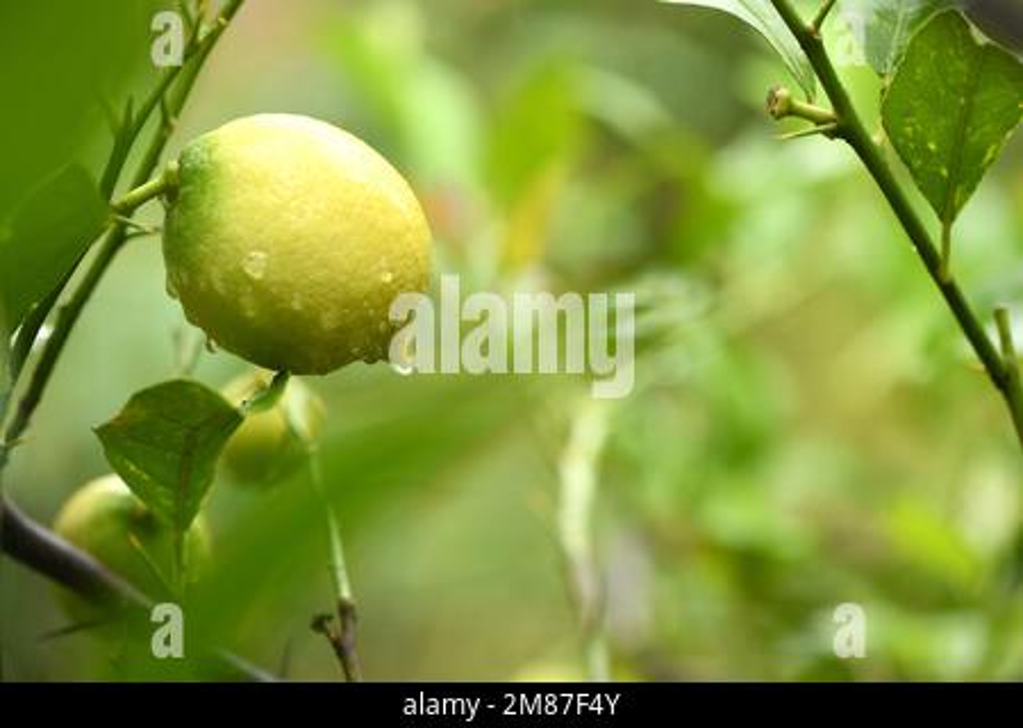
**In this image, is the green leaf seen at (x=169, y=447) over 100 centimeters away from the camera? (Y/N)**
N

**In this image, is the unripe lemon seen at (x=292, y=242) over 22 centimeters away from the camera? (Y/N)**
Y

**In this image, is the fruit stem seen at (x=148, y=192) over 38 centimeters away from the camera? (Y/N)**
Y

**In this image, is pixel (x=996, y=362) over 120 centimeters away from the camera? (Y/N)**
N

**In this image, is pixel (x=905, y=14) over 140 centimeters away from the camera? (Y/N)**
N

